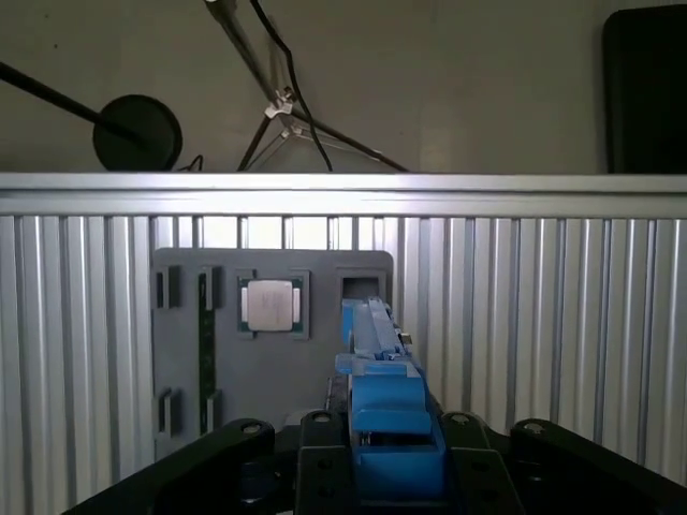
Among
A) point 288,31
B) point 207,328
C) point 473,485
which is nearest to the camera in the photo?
point 473,485

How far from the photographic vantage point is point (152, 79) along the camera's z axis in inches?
47.22

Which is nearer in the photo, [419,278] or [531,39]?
[419,278]

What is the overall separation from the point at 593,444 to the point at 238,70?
1.294 metres

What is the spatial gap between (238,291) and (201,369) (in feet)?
0.243

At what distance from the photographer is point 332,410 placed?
0.120 metres

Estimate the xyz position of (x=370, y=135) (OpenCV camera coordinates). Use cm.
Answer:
(7.7, -35.8, 118.9)

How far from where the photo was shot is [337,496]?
82 millimetres

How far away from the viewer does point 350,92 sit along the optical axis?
3.905 feet

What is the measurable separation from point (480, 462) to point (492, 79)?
129.2 cm

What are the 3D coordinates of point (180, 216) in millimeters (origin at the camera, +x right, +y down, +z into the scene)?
(-143, -42, 374)

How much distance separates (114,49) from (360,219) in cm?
120.8

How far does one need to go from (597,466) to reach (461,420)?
0.108 ft

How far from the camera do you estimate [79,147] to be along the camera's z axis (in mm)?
1205

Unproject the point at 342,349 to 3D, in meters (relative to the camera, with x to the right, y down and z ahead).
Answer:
(0.000, 0.074, 0.367)

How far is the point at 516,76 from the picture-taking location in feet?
3.901

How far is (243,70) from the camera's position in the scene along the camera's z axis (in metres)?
1.196

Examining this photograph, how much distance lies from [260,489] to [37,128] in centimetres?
146.9

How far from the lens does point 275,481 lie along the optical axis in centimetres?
10.5

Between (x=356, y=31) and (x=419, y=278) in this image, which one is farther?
(x=356, y=31)

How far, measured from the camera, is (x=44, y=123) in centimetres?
120.8

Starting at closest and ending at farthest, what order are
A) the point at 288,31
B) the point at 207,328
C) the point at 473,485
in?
1. the point at 473,485
2. the point at 207,328
3. the point at 288,31

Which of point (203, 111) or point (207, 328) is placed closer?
point (207, 328)
